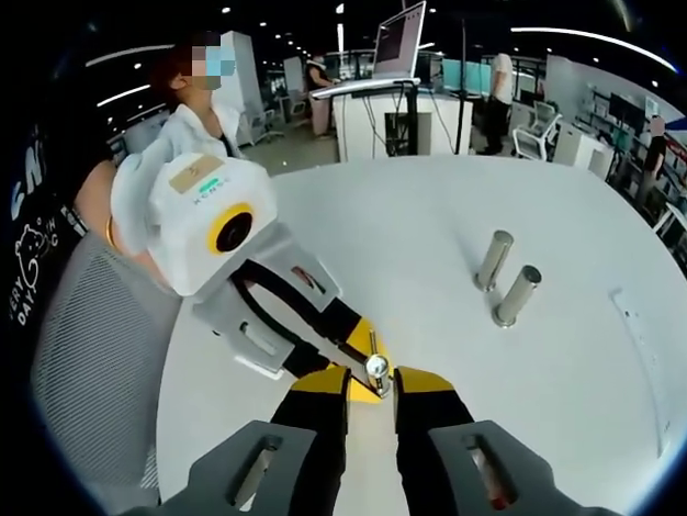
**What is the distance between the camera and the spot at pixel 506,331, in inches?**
approx. 6.6 in

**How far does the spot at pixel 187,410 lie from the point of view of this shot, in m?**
approx. 0.147 m

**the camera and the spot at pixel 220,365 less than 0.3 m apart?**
yes

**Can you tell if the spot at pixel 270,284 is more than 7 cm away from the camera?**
yes

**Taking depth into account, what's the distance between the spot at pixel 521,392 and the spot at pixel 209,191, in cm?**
approx. 24.4 cm

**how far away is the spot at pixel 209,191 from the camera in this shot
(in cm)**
approx. 7.9 cm

